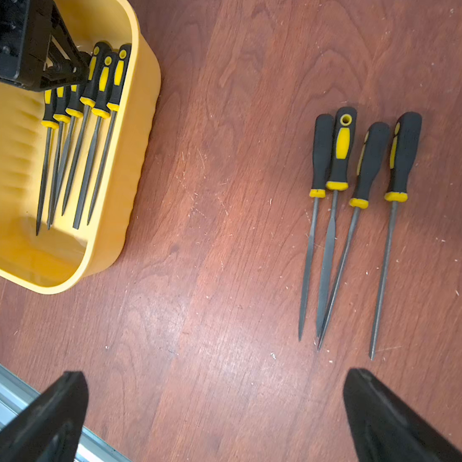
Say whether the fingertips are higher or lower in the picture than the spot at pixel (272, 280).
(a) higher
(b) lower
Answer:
b
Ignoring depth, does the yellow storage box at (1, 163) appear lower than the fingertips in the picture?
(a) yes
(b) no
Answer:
b
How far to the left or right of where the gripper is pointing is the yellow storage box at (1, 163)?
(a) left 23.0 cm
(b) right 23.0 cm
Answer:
a
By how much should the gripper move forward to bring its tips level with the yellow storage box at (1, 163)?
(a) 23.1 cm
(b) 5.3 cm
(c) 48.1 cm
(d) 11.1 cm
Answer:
a
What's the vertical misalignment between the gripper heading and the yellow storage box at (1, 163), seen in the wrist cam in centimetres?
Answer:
Up 1.1 cm.
